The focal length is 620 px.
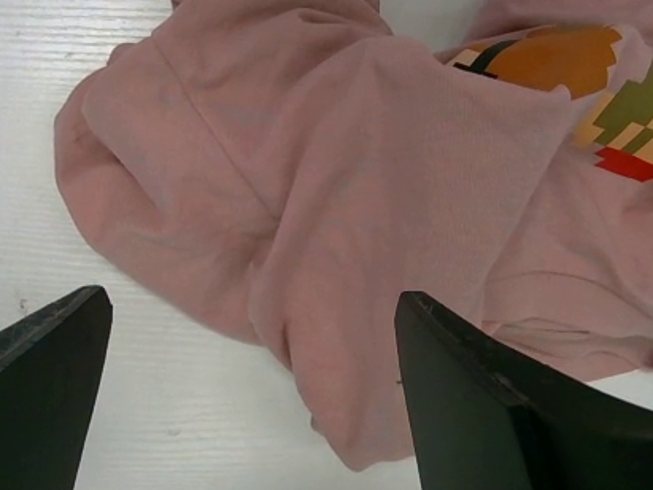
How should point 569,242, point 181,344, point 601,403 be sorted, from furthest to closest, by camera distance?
point 181,344, point 569,242, point 601,403

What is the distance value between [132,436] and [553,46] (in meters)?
0.256

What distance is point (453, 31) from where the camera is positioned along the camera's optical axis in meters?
0.318

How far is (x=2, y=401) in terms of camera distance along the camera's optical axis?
0.091m

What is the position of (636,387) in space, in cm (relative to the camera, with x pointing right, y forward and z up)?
(16.1, 33.9, -7.4)

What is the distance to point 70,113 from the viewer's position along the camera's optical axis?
0.276m

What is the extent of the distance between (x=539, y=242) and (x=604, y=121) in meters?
0.055

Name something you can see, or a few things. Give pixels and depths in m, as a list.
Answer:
- t-shirt [405, 158]: 0.222 m

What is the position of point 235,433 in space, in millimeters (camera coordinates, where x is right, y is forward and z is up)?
(-46, 311, -95)

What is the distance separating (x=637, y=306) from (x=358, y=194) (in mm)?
138

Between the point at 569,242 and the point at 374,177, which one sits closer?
the point at 374,177

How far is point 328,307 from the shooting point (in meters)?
0.254

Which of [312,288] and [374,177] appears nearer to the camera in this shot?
[374,177]

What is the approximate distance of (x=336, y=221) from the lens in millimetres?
237

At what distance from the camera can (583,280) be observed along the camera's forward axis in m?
0.279

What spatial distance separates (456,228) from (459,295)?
0.078ft

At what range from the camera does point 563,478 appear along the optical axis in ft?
0.218

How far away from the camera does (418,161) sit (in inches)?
8.74
